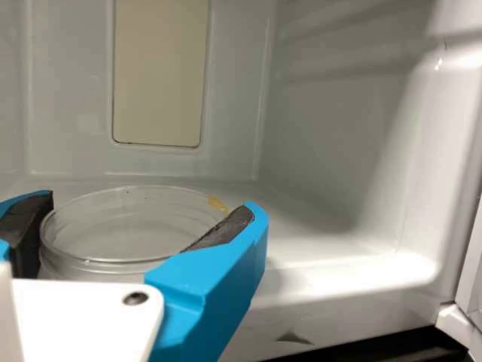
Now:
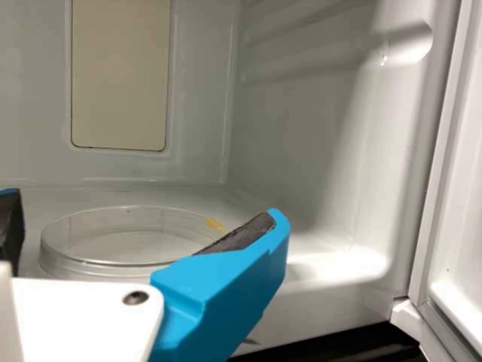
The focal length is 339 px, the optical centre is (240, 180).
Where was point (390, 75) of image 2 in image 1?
[445, 80]
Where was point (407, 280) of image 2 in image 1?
[455, 286]
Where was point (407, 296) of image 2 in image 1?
[454, 301]
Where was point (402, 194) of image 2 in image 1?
[455, 200]
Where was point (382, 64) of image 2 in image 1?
[436, 68]
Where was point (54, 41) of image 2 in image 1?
[97, 39]
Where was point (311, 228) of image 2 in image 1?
[352, 229]
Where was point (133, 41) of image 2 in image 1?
[172, 39]
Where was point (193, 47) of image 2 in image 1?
[230, 45]
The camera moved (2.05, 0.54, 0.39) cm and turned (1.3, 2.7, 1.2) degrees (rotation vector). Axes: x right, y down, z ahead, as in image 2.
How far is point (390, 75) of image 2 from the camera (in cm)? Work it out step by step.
In image 1: (445, 80)
Lens distortion: small
Without the rotation = (445, 80) rotated by (-1.3, -2.7, -1.2) degrees = (421, 87)
Shift in x = 421 - 390 = 31 px
Pixels from centre = 421 - 240 = 181 px
Depth = (focal length * move right - pixels from centre * move ahead) / shift = (339 * 2.05 - 181 * 0.39) / 31 = (694.95 - 70.59) / 31 = 624.36 / 31 = 20.1 cm
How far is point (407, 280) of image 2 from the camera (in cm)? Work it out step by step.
In image 1: (455, 286)
Lens distortion: small
Without the rotation = (455, 286) rotated by (-1.3, -2.7, -1.2) degrees = (437, 287)
Shift in x = 437 - 407 = 30 px
Pixels from centre = 437 - 240 = 197 px
Depth = (focal length * move right - pixels from centre * move ahead) / shift = (339 * 2.05 - 197 * 0.39) / 30 = (694.95 - 76.83) / 30 = 618.12 / 30 = 20.6 cm
